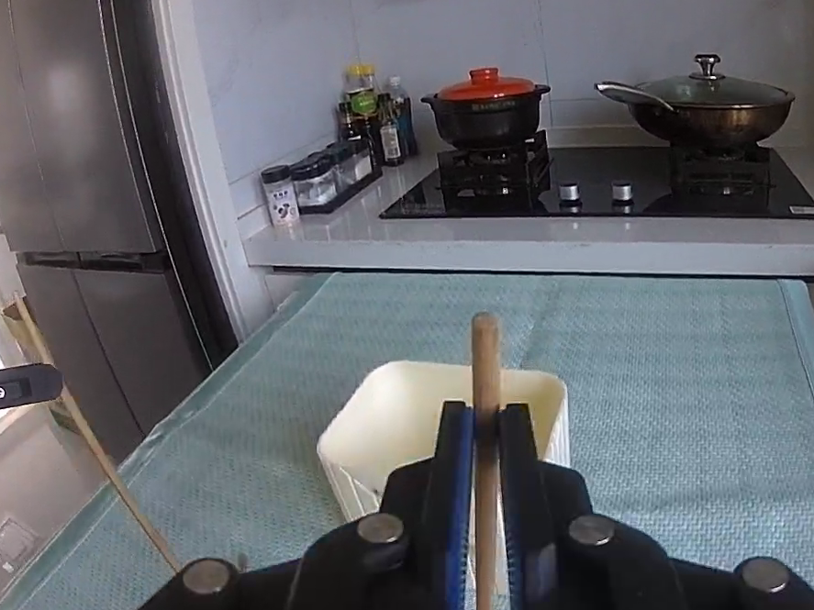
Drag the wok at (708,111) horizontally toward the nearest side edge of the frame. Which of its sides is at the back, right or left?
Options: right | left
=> left
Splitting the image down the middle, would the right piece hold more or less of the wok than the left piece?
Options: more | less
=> more
